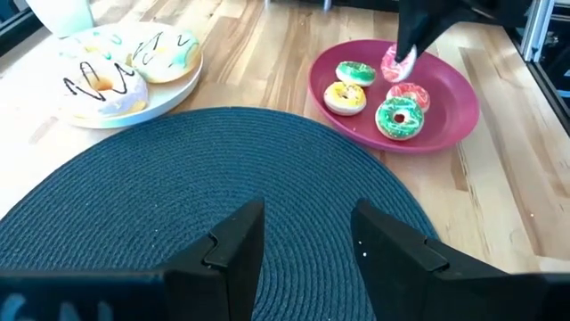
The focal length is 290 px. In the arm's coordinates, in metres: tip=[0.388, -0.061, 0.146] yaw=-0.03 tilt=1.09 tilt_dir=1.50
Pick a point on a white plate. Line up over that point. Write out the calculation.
White plate: pixel (169, 94)
Where the gripper would land: (288, 316)
Error right in the picture ≈ -0.141 m
Error up in the picture ≈ 0.231 m
Picture right, in the arm's axes = (cos(yaw), sin(yaw)) = (cos(-0.03), sin(-0.03)) = (1.000, -0.030)
Picture up, in the arm's axes = (-sin(yaw), cos(yaw)) = (0.030, 1.000)
Move = error right * picture right + error up * picture up = -0.141 * (1.000, -0.030) + 0.231 * (0.030, 1.000) = (-0.134, 0.235) m
Target = tip + move = (0.388, -0.061) + (-0.134, 0.235) = (0.254, 0.174) m
Length of the move = sqrt((-0.134)^2 + 0.235^2) = 0.271 m
Lined up before moving (within 0.02 m)? 0.271 >= 0.02, so no
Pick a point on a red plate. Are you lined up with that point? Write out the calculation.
Red plate: pixel (463, 98)
Where the gripper would land: (288, 316)
Error right in the picture ≈ 0.212 m
Error up in the picture ≈ 0.232 m
Picture right, in the arm's axes = (cos(yaw), sin(yaw)) = (cos(-0.03), sin(-0.03)) = (1.000, -0.030)
Picture up, in the arm's axes = (-sin(yaw), cos(yaw)) = (0.030, 1.000)
Move = error right * picture right + error up * picture up = 0.212 * (1.000, -0.030) + 0.232 * (0.030, 1.000) = (0.219, 0.226) m
Target = tip + move = (0.388, -0.061) + (0.219, 0.226) = (0.607, 0.165) m
Length of the move = sqrt(0.219^2 + 0.226^2) = 0.315 m
Lined up (within 0.02 m)? 0.315 >= 0.02, so no
